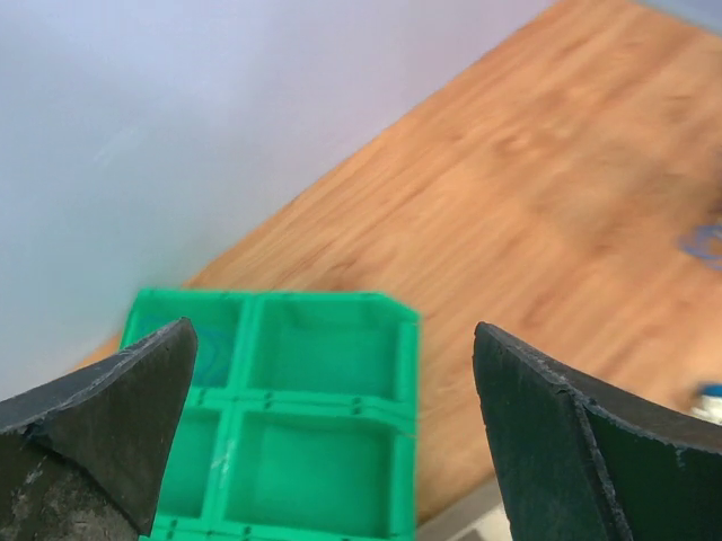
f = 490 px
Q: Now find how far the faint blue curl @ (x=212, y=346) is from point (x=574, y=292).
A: 44.1 centimetres
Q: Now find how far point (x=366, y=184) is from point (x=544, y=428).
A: 61.5 centimetres
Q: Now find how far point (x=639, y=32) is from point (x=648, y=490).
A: 90.0 centimetres
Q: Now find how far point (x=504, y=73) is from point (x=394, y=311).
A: 46.0 centimetres
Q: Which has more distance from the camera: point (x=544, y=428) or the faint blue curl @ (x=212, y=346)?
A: The faint blue curl @ (x=212, y=346)
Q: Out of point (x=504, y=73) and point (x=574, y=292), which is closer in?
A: Point (x=574, y=292)
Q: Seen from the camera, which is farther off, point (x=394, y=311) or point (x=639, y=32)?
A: Point (x=639, y=32)
